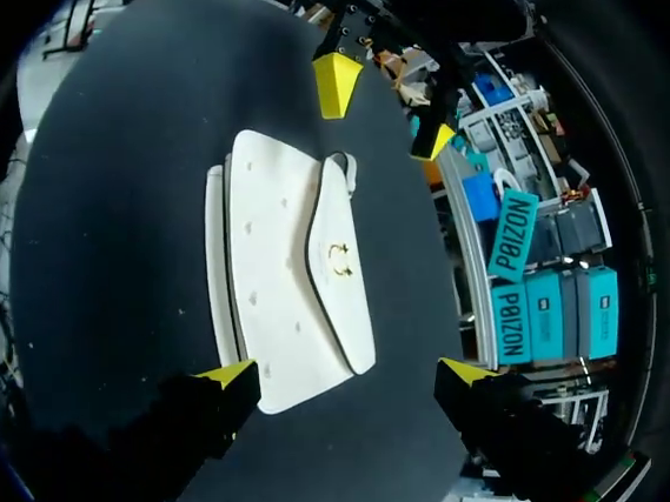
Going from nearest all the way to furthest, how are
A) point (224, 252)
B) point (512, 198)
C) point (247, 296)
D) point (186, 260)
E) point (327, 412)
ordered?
1. point (247, 296)
2. point (186, 260)
3. point (224, 252)
4. point (327, 412)
5. point (512, 198)

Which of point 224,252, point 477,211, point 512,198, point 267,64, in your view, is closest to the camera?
point 224,252

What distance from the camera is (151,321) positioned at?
0.140 meters

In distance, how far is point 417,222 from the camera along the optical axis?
46.2 cm

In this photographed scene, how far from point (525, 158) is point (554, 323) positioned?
2082 millimetres

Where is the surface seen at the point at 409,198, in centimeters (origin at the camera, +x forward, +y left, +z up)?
(46.5, -14.3, 10.5)

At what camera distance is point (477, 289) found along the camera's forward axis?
86.5cm

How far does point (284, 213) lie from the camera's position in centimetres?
18.4

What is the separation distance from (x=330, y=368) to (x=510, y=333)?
0.984 m

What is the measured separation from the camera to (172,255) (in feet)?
0.538

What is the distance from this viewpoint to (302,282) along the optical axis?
180 mm

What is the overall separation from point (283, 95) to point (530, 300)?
40.54 inches

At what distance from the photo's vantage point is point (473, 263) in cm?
87.7

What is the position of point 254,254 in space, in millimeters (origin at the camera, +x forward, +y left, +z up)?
(160, 53, -2)

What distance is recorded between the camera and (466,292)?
1.206 m

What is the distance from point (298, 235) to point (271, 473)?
219mm

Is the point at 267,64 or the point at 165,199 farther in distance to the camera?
the point at 267,64

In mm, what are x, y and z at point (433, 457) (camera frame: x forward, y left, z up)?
(332, -190, -401)

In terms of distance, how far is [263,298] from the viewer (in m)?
0.156

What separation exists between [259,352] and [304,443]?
0.134m

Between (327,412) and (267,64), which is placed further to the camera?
(267,64)

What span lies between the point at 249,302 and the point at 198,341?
63 mm

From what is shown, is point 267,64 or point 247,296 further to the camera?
point 267,64
